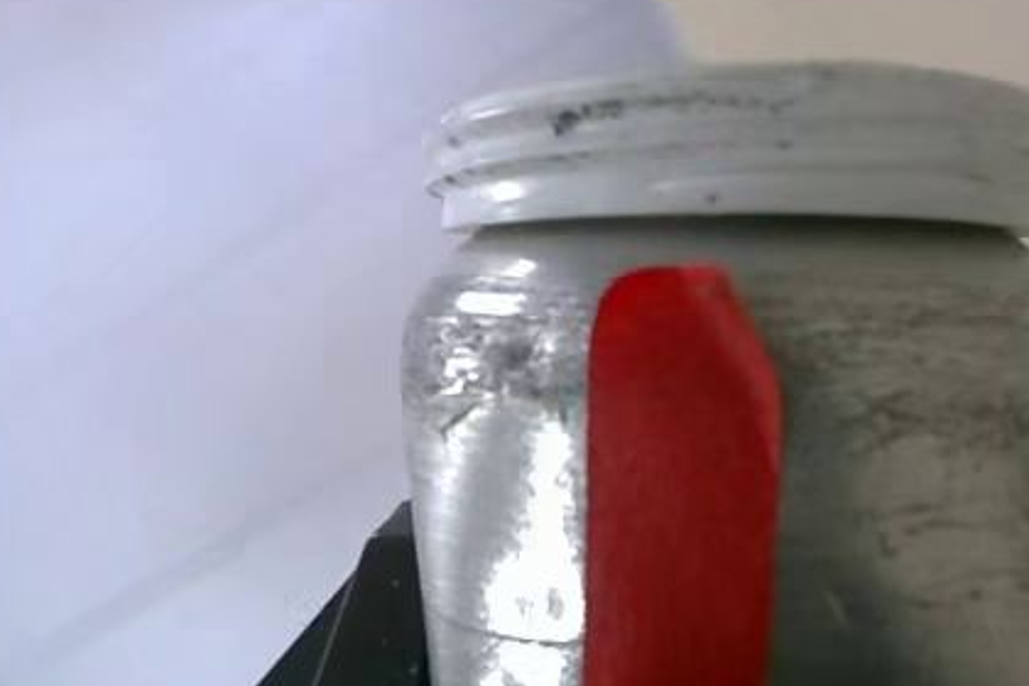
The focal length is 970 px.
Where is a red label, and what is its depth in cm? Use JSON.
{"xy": [682, 628], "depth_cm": 5.5}
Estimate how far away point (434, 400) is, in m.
0.06
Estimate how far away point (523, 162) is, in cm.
6.2
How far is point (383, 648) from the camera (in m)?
0.07
